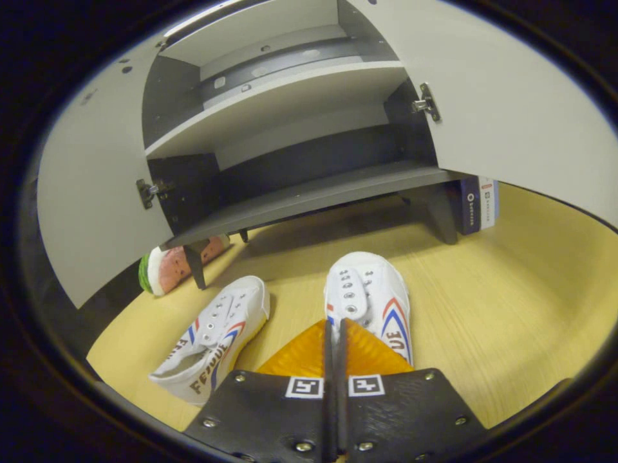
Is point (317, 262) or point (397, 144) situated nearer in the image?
point (317, 262)

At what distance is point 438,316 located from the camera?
6.23 inches

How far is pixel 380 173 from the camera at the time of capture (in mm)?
293

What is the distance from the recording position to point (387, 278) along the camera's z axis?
17.2 centimetres

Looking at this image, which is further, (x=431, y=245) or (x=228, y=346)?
(x=431, y=245)

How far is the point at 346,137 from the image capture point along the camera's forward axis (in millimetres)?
435

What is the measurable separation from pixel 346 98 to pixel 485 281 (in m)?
0.407

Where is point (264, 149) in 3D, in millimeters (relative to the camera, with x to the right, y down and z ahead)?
(-116, -233, 475)

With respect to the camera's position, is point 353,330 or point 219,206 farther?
point 219,206

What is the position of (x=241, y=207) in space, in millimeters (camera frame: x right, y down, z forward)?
(-130, -52, 376)

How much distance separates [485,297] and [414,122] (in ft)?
1.013

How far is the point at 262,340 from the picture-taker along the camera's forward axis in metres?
0.203

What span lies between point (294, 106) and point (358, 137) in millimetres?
188

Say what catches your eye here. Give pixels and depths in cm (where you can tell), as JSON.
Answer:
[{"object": "watermelon-slice toy", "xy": [174, 267], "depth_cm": 39.4}, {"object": "shoe cabinet", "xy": [319, 193]}, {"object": "dark box", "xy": [479, 204], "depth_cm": 24.7}]

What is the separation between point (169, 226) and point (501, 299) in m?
0.495

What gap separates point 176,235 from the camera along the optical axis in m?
0.319

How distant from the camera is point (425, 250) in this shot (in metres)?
0.270

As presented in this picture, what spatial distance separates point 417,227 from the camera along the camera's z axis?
0.342m
